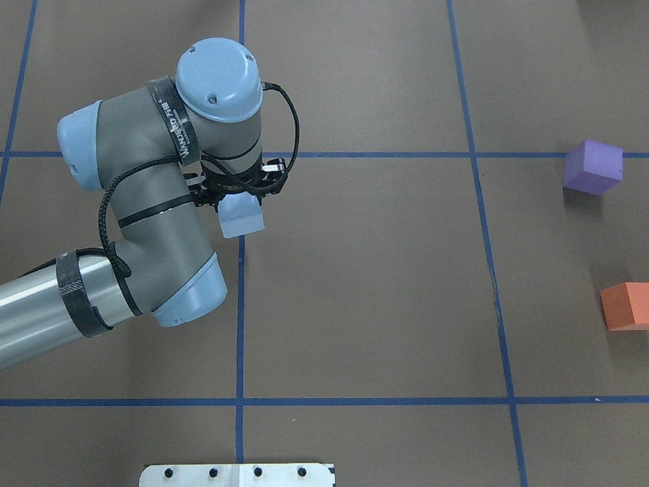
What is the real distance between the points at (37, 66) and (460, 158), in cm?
77.2
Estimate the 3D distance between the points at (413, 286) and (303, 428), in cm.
27.5
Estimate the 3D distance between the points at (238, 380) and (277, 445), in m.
0.103
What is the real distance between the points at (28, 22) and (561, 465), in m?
1.147
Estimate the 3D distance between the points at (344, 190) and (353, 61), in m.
0.263
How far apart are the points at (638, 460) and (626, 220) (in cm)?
36.8
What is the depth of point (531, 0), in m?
1.025
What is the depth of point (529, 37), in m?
0.991
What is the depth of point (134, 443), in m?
0.736
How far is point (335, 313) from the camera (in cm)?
80.5
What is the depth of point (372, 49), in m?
0.979
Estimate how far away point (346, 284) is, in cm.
82.1
